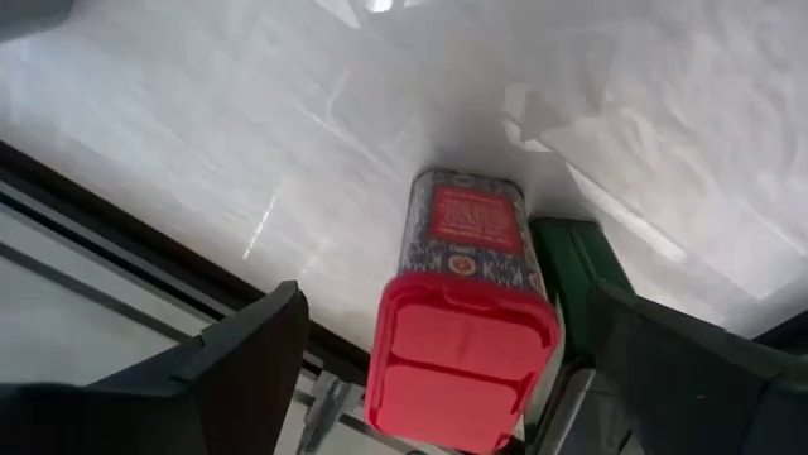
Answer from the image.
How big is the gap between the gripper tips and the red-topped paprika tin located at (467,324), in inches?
The fingertips are 0.4 in from the red-topped paprika tin located at (467,324).

